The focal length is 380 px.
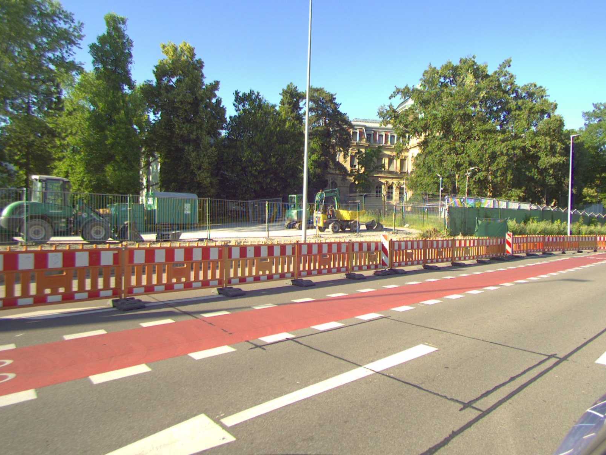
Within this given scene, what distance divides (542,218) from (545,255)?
17151 millimetres

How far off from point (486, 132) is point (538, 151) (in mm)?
6021

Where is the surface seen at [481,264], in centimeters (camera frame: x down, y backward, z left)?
(143, -1507, -774)

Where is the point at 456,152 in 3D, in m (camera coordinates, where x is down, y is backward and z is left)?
(-8.81, -45.23, -20.22)

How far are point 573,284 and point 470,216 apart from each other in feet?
58.9

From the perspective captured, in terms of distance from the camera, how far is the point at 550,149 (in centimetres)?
4320

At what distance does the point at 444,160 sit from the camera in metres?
47.4

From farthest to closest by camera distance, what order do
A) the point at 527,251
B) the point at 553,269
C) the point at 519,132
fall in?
the point at 519,132
the point at 527,251
the point at 553,269

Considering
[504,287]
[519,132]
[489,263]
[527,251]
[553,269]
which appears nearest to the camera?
[504,287]

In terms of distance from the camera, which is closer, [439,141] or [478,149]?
[478,149]

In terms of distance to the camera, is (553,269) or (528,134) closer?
(553,269)

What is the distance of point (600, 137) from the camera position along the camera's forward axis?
58.5 meters

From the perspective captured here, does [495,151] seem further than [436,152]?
No

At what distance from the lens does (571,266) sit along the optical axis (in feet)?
47.4

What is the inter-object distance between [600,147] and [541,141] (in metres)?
23.8

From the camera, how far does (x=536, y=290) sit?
8821 mm

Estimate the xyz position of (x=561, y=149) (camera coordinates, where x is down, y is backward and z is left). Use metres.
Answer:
(-8.59, -42.41, -31.03)

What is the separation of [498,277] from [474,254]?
215 inches

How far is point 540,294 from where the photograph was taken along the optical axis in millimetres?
8296

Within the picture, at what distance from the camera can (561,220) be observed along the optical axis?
3062 centimetres

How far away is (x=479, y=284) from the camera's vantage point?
31.6 ft

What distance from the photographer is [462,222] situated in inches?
1040

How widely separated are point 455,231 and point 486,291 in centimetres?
1525
